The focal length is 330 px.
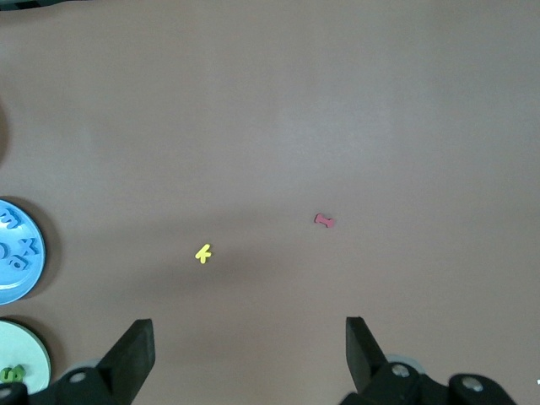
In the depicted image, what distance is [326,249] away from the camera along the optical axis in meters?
0.601

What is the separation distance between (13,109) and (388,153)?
26.73 inches

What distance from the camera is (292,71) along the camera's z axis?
0.571 metres

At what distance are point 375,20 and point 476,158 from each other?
0.991ft

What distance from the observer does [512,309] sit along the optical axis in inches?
23.93

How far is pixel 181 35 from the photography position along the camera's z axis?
0.567 metres

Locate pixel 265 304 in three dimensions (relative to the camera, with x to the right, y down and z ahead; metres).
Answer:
(-0.012, 0.188, 0.613)

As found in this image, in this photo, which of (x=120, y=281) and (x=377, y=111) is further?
(x=120, y=281)

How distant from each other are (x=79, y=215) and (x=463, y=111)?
28.38 inches

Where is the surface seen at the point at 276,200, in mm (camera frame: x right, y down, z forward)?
(8, -6, 593)

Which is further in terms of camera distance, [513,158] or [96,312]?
[96,312]

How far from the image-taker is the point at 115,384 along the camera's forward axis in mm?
114

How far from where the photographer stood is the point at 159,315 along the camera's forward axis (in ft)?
2.028

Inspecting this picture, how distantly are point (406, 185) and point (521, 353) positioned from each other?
0.396 metres

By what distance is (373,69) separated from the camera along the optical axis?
56.9 cm

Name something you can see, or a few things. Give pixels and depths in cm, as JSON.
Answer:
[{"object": "blue plate", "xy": [34, 270], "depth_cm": 59.4}]

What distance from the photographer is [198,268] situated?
23.94 inches

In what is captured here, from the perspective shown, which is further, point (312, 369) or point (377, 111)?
point (312, 369)
